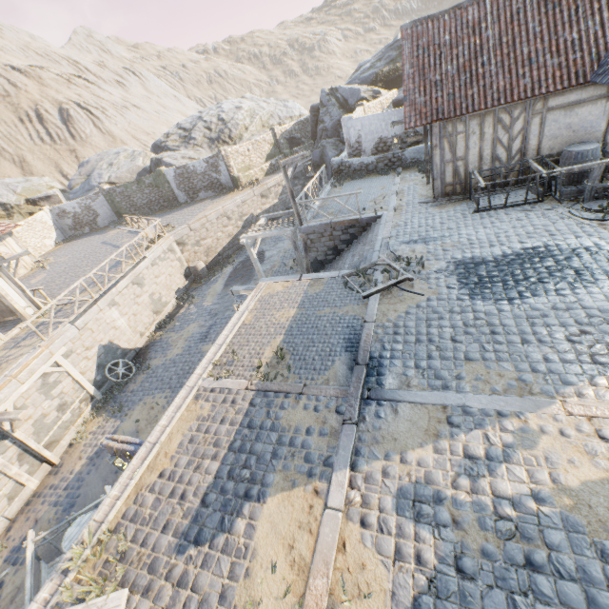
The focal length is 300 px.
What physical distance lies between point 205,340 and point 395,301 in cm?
1033

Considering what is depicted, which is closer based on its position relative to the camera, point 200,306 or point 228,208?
point 200,306

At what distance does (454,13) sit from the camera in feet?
36.5

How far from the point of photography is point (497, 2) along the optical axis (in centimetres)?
1055

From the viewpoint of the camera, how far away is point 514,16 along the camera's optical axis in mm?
10250

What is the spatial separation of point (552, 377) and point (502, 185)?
8.76 meters

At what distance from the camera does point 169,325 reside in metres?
17.3

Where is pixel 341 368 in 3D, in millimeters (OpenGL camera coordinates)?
(829, -1453, -6891)

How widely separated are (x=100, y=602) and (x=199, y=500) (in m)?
1.71

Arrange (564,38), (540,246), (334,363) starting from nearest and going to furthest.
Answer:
(334,363), (540,246), (564,38)

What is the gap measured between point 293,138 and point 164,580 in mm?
31784

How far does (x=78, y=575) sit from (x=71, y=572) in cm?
44

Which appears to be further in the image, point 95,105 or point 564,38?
point 95,105

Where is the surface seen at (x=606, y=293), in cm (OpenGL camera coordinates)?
(640, 23, -645)

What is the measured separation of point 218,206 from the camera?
22250 millimetres

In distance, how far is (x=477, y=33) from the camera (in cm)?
1070

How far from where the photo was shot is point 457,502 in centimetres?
429

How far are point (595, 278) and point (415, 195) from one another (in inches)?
327

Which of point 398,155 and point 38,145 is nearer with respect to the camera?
point 398,155

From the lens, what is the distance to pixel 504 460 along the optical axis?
179 inches

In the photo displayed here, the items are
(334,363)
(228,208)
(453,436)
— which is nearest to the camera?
(453,436)

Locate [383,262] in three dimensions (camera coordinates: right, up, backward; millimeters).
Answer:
(2518, 1342, -9648)

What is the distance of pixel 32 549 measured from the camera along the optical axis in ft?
23.0
